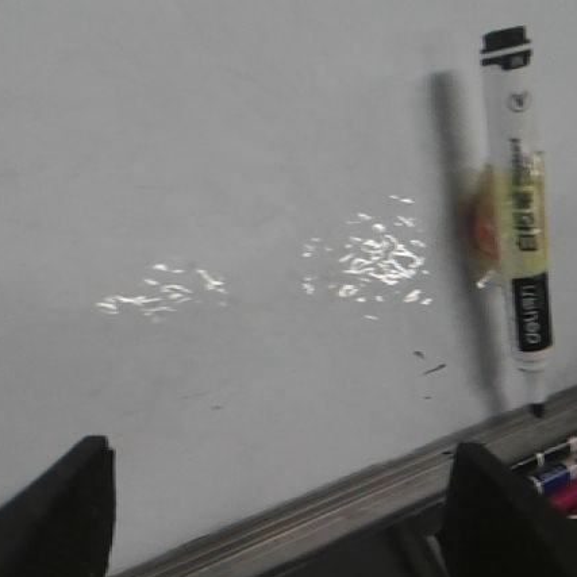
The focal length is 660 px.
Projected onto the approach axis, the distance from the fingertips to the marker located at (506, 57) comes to 120 mm.
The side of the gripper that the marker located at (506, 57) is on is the right.
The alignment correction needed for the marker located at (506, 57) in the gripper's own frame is 69 mm to the right and 68 mm up.
